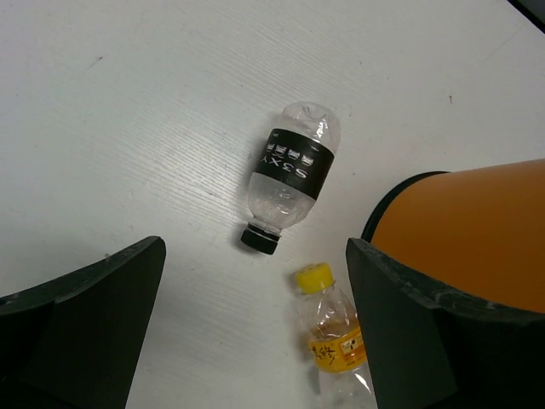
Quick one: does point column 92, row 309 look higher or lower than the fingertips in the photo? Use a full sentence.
Point column 92, row 309 is lower in the photo.
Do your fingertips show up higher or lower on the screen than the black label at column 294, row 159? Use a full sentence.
The fingertips are lower in the picture.
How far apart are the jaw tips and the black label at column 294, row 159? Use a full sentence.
Measured from the fingertips, the black label at column 294, row 159 is 13.5 cm away.
